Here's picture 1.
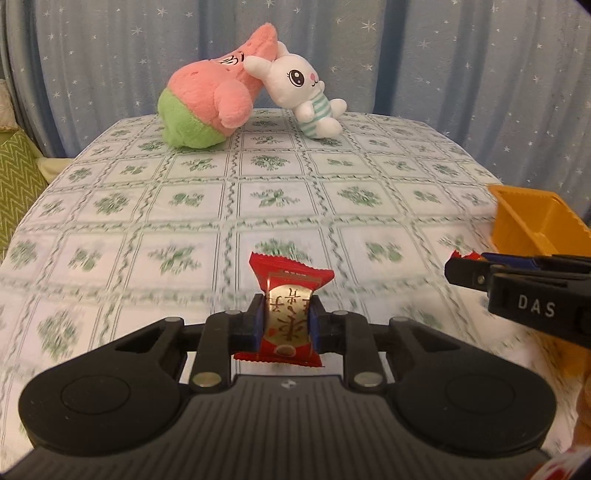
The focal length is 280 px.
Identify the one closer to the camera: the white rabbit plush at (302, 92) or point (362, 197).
point (362, 197)
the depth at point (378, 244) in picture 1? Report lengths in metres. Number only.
0.275
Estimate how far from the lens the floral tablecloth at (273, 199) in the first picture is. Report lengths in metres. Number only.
0.317
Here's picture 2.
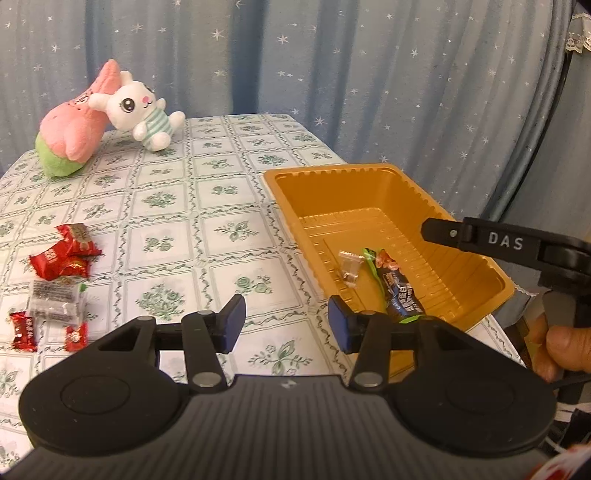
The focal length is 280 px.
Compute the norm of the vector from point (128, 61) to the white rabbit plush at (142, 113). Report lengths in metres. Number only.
0.353
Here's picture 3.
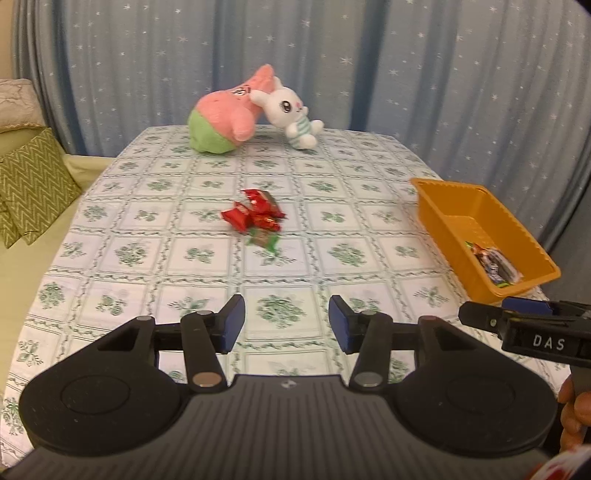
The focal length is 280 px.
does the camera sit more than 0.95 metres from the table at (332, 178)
No
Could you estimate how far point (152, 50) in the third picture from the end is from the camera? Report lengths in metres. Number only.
0.608
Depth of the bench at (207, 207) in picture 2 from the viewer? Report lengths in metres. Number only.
0.381
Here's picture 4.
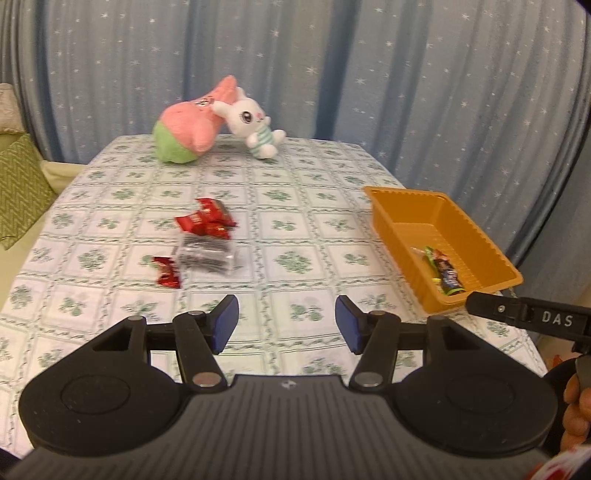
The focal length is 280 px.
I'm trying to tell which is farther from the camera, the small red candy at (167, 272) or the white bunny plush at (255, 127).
white bunny plush
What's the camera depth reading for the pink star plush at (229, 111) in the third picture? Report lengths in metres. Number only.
0.534
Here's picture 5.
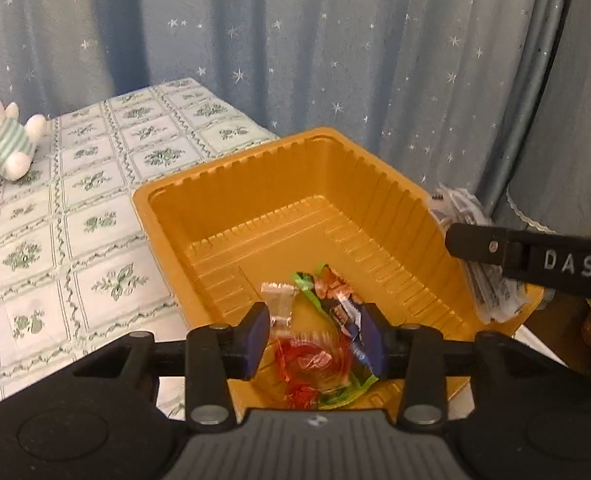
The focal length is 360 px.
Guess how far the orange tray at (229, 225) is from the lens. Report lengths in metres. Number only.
0.357
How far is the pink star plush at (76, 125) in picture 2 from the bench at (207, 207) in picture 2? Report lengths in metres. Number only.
0.302
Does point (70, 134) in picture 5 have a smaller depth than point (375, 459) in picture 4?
No
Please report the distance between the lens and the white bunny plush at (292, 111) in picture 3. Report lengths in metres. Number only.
0.590
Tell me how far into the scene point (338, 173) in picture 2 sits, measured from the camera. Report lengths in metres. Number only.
0.382
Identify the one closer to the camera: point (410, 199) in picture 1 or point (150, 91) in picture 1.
point (410, 199) in picture 1
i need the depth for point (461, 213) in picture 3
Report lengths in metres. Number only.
0.504
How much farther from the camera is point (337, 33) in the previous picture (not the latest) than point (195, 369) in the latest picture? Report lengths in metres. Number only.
0.653
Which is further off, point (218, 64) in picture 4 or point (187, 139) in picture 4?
point (218, 64) in picture 4
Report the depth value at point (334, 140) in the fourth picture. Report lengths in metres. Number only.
0.954
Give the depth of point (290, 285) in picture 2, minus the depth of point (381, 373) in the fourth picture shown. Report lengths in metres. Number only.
0.240
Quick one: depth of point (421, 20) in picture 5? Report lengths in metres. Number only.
0.815
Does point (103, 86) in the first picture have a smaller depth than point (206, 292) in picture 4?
No
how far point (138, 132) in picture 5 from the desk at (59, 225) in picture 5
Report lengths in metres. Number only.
0.212
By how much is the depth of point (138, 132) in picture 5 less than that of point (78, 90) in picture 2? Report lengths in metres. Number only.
0.108
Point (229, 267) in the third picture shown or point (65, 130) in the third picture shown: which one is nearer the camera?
point (229, 267) in the third picture shown
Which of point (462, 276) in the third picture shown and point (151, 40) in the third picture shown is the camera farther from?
point (151, 40) in the third picture shown
